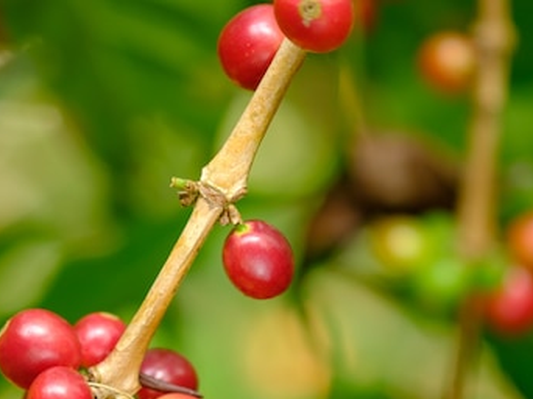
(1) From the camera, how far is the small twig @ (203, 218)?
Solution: It's 10.9 in away.
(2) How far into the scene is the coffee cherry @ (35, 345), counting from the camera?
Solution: That's 11.2 in.
